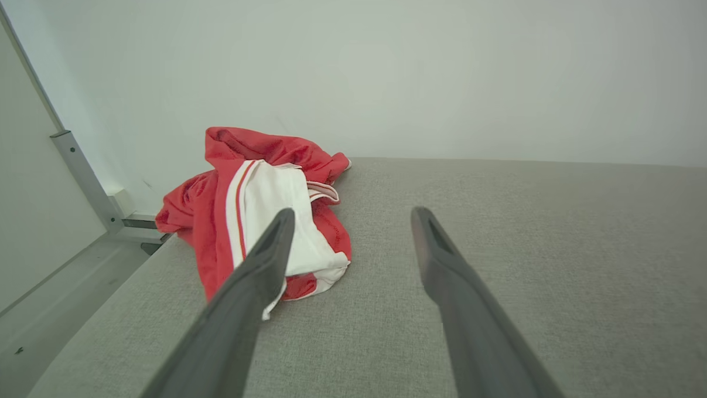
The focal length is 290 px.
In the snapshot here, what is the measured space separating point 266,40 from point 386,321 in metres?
0.604

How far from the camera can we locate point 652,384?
0.172m

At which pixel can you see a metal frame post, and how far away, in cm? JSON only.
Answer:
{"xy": [82, 178], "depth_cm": 72.8}

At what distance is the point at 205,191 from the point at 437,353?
0.248 m

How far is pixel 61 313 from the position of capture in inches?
26.85

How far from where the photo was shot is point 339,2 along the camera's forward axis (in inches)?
21.51

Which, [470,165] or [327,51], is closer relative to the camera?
[470,165]

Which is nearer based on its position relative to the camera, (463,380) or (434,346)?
(463,380)

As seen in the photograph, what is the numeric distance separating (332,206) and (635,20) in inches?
24.77

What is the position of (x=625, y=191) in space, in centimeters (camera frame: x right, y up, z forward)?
(34.8, 1.0, 35.4)

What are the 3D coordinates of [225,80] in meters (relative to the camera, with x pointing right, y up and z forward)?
(-0.290, 0.271, 0.646)

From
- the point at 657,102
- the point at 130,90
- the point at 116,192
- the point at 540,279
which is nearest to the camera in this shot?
the point at 540,279

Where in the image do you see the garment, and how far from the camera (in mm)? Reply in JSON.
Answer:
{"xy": [255, 214], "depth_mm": 247}

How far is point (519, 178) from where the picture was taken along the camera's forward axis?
0.396 m

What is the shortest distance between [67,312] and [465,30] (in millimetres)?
1148

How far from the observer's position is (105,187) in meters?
0.840

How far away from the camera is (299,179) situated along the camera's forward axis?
0.303 metres

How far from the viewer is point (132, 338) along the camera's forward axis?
0.766 ft

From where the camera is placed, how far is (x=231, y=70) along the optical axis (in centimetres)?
63.4
